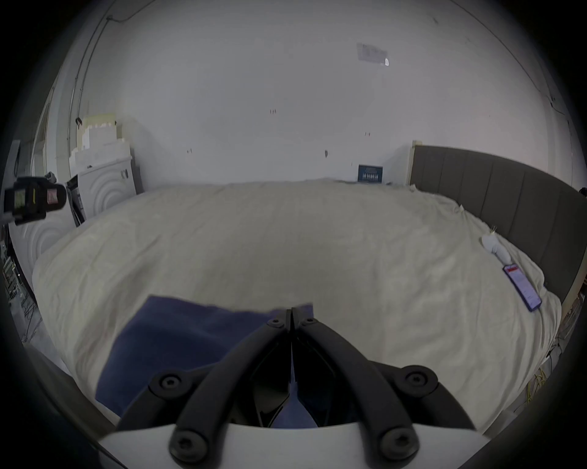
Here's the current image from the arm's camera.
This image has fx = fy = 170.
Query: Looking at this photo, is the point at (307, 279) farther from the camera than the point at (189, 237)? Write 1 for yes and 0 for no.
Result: 0
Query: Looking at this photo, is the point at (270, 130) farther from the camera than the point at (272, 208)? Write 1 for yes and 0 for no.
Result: 1
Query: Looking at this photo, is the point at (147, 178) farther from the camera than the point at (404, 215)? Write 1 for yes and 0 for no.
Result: 1
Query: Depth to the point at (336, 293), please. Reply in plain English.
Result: From the lens, the point at (336, 293) is about 245 mm away.
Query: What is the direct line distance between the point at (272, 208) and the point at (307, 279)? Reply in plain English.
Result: The 3D distance between the point at (272, 208) and the point at (307, 279) comes to 321 mm.
